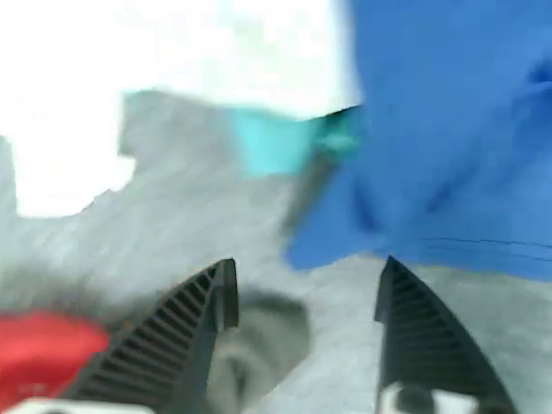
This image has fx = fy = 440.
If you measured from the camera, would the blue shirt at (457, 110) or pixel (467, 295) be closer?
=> blue shirt at (457, 110)
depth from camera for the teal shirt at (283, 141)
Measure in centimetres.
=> 21.5
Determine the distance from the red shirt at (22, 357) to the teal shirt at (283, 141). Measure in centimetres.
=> 17.8
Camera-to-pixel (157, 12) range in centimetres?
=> 20.8
